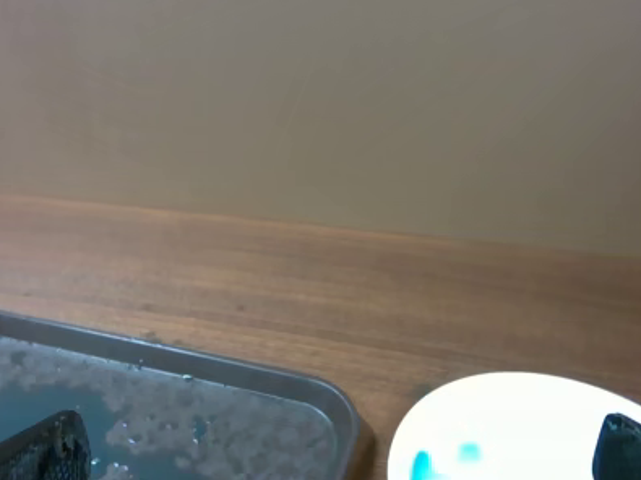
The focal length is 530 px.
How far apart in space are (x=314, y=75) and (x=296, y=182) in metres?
0.127

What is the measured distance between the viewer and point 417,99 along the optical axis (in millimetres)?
561

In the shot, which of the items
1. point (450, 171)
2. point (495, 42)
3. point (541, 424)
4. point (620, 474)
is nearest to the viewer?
point (620, 474)

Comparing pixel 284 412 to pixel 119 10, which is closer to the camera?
pixel 284 412

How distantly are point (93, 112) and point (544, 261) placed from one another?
56.6 cm

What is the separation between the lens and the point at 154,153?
0.668 meters

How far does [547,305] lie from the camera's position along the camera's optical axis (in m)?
0.482

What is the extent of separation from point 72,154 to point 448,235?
1.624ft

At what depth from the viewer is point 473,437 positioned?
326mm

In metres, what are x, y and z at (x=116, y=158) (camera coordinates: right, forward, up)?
(-0.261, 0.685, 0.105)

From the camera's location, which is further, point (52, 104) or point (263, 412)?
point (52, 104)

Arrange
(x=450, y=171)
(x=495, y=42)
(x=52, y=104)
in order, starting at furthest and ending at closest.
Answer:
(x=52, y=104)
(x=450, y=171)
(x=495, y=42)

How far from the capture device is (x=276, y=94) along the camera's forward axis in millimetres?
597

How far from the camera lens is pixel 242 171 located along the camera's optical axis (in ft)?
2.126

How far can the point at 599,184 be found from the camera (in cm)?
55.0

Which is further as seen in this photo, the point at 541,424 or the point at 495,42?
the point at 495,42

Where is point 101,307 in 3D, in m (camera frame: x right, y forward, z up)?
(-0.197, 0.482, -0.061)

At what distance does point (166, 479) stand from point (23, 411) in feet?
0.406

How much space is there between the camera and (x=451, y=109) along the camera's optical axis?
55.6cm

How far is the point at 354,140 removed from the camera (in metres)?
0.596

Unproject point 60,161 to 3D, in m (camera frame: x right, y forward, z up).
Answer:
(-0.343, 0.710, 0.104)

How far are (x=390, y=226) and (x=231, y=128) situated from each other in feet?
0.725

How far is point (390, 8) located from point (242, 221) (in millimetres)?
300
